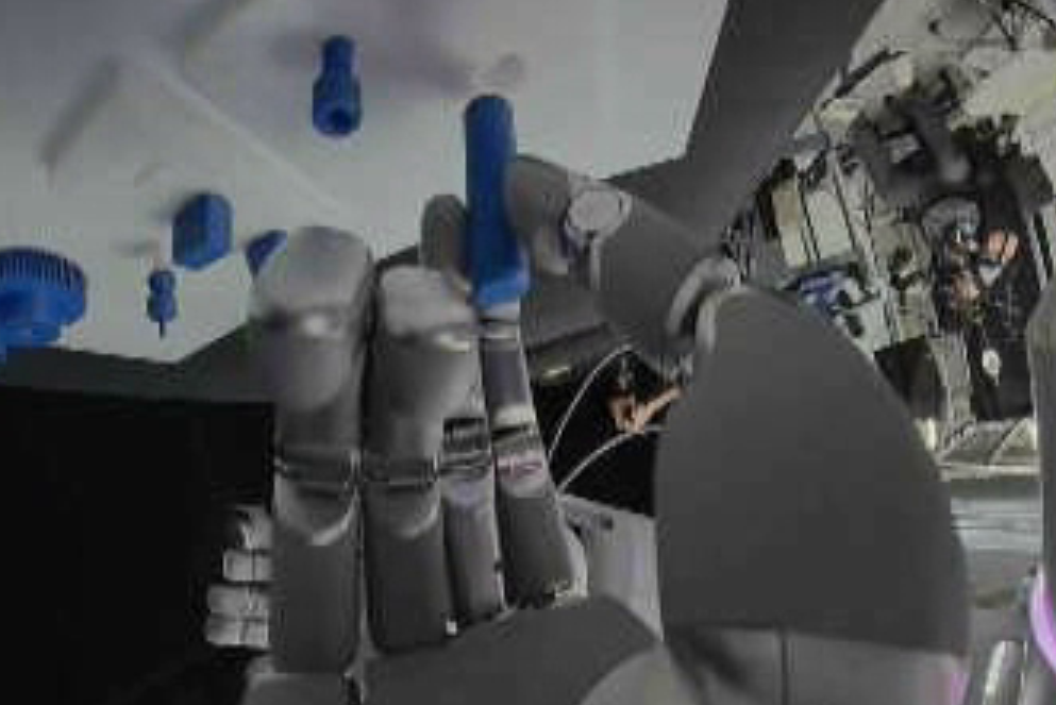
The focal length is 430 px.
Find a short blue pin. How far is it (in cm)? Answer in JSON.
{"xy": [333, 84], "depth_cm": 8.6}
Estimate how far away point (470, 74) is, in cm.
12.6
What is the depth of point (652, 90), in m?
0.164
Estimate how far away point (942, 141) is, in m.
1.640
